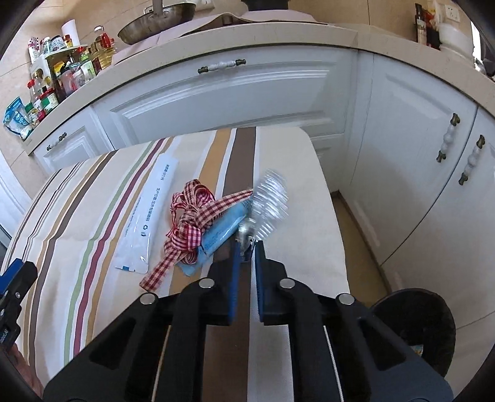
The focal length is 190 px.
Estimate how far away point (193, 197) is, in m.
0.142
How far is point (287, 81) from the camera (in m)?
0.445
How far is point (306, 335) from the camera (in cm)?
5.0
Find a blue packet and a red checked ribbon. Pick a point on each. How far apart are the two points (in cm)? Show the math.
Blue packet: pixel (225, 225), depth ~ 14.5 cm
Red checked ribbon: pixel (200, 205), depth ~ 13.6 cm
Gap in the image plane ~ 2.3 cm
Depth gap = 14.5 - 13.6 = 0.9 cm
Total distance = sqrt(gap in the image plane**2 + depth gap**2) = sqrt(2.3**2 + 0.9**2) = 2.5 cm
